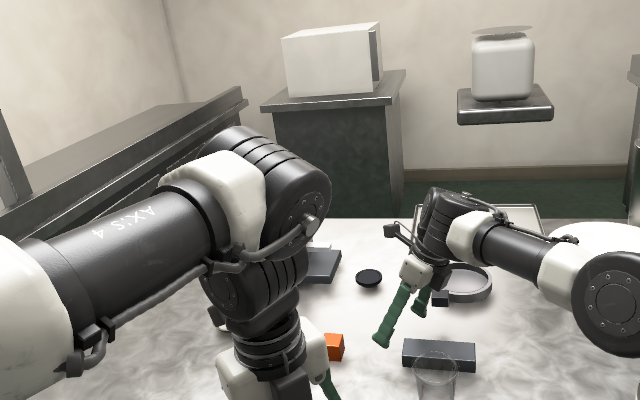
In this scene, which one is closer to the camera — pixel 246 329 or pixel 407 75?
pixel 246 329

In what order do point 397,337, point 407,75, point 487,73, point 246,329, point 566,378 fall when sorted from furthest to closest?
point 407,75 > point 487,73 > point 397,337 > point 566,378 > point 246,329

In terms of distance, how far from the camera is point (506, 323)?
97.5cm

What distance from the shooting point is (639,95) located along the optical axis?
2.856 metres

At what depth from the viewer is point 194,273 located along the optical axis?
289 mm

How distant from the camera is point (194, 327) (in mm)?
1090

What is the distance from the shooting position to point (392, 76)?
3.257 meters

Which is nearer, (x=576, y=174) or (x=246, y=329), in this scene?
(x=246, y=329)

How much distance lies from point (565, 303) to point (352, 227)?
0.916 meters

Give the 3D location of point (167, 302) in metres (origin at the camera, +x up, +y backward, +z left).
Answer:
(-0.252, -1.195, 0.375)

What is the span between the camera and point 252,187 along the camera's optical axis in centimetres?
31.8

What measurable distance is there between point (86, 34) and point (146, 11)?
2.475 feet

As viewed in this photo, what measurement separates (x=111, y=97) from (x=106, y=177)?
1.512m

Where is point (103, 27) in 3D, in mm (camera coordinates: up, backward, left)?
(1194, -3364, 1499)

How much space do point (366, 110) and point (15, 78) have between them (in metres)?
1.970

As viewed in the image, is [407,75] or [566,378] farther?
[407,75]

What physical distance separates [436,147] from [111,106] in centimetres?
249.4

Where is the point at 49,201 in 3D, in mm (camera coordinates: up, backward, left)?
(-6, -1861, 1036)

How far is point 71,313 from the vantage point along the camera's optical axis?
0.220m

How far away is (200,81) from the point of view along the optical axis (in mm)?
4244

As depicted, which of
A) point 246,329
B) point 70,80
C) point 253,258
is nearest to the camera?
point 253,258

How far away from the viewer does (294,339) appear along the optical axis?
0.437 meters

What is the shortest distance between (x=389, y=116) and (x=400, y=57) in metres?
0.980
